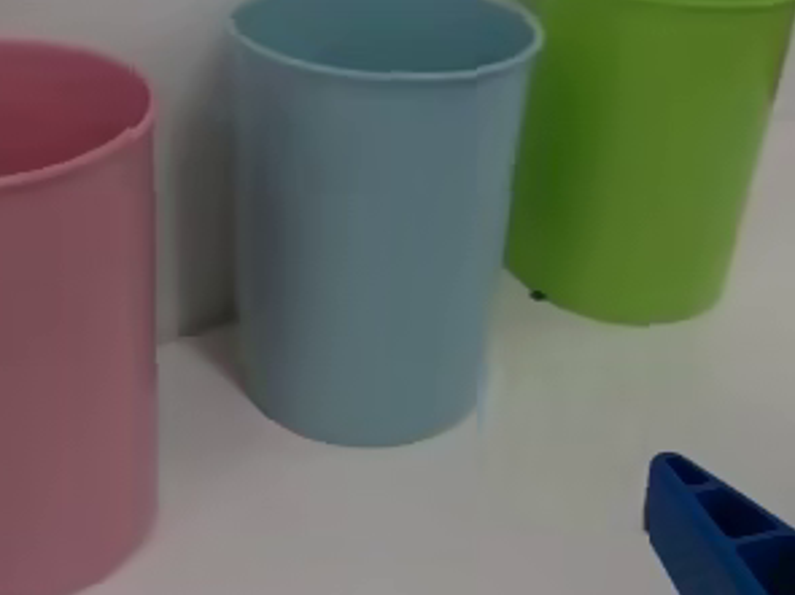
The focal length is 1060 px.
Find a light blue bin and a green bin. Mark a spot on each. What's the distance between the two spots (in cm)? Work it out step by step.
Light blue bin: at (375, 165), depth ~ 51.2 cm
Green bin: at (650, 103), depth ~ 63.8 cm
Gap across the image ~ 18.5 cm
Depth gap = 63.8 - 51.2 = 12.6 cm
Total distance = sqrt(gap across the image**2 + depth gap**2) = sqrt(18.5**2 + 12.6**2) = 22.4 cm
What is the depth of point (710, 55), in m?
0.618
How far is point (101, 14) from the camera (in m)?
0.572
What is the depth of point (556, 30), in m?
0.661
